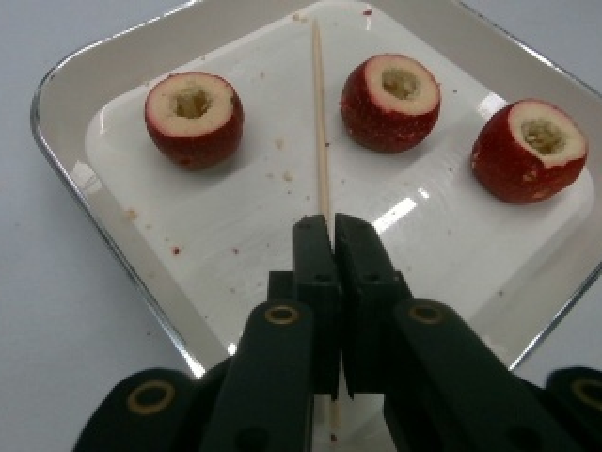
- the shallow white tray seen at (78, 161) camera distance: 12.5 centimetres
- spatial distance the cored fruits seen at (196, 117) to point (510, 119): 9.4 centimetres
- camera-to-cored fruits seen at (196, 117) distance: 12.7 centimetres
- deeper of point (341, 258) and point (548, 240): point (548, 240)
- distance camera to the thin wooden skewer seen at (320, 112): 14.4 centimetres
- point (108, 275) observed depth: 11.3 centimetres
